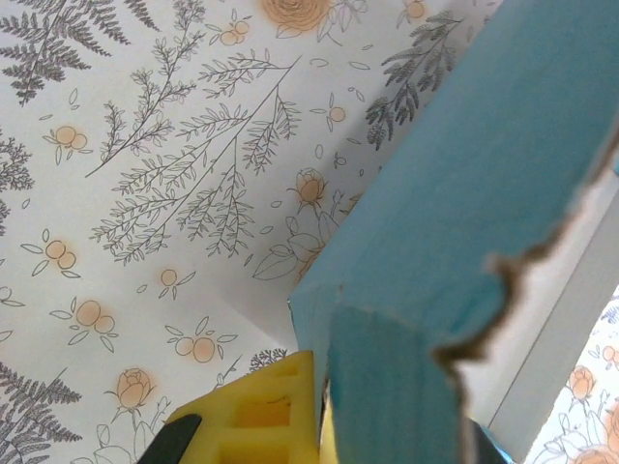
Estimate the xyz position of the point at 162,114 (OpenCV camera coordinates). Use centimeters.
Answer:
(-8.4, -6.6, 20.9)

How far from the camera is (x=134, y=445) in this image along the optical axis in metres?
0.187

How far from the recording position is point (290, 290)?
20.8 centimetres

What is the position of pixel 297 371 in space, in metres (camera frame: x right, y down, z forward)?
(-0.003, 0.030, 0.081)

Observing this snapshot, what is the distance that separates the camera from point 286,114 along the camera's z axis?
219 millimetres

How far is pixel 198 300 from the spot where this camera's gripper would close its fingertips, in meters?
0.123

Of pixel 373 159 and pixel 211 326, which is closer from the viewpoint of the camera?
pixel 211 326

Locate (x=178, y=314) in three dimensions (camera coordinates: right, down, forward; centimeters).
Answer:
(-7.1, 4.3, 19.8)

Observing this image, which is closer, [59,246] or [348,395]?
[348,395]

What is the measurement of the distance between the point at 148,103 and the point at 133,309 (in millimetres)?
113

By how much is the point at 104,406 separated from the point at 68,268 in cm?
7.3

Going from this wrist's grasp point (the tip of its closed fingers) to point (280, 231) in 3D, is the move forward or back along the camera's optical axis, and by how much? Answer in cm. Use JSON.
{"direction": "forward", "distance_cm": 11.6}

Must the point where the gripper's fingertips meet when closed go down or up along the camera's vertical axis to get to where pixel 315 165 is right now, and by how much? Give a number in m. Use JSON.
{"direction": "up", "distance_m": 0.073}

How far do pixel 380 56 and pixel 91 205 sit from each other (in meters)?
0.188

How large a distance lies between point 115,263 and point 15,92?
10.7cm

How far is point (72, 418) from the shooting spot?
0.185m

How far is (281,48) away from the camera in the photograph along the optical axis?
223mm

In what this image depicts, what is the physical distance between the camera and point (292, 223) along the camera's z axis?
212 millimetres

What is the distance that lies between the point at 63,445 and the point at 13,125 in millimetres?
166

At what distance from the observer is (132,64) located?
21.0 centimetres

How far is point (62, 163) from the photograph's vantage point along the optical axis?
19.9 cm

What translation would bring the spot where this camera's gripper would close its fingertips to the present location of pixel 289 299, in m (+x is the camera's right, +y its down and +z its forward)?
(-0.014, 0.002, 0.111)

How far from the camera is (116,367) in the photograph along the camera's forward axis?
0.191m

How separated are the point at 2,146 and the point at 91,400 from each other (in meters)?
0.140
